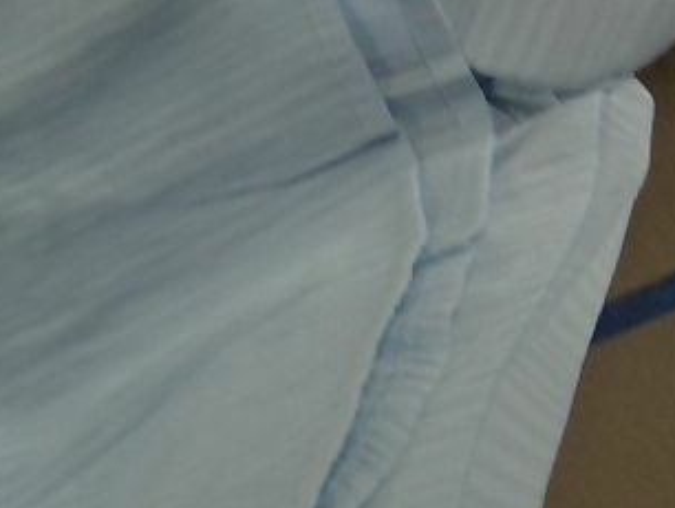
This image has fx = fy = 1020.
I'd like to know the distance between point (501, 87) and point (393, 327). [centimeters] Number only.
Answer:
7
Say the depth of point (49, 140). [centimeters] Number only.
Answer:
27
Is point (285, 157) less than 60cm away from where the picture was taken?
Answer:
yes
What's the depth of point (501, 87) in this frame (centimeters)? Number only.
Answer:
26
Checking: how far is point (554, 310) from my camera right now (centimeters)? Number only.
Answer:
24
